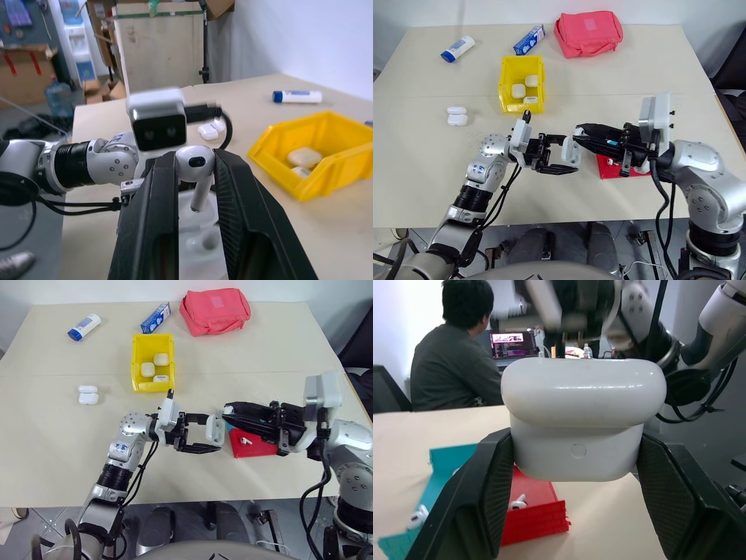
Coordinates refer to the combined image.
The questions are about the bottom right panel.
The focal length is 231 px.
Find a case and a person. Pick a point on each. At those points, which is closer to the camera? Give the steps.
Case: pixel (577, 420), depth ≈ 7.6 cm
Person: pixel (461, 356), depth ≈ 85.9 cm
Depths: 7.6 < 85.9
Closer to the camera: case
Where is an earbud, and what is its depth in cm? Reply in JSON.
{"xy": [419, 515], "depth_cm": 22.6}
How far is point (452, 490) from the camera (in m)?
0.063
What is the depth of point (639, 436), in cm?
8.7
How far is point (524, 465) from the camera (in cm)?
9.3
